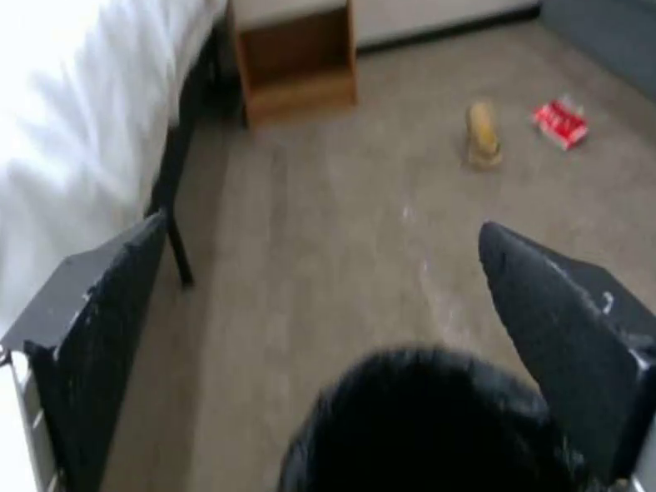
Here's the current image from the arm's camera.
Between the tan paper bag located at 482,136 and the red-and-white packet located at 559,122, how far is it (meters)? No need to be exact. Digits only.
0.25
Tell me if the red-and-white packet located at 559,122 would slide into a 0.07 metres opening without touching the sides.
No.
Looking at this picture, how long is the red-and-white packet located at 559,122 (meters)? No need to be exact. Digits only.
0.15
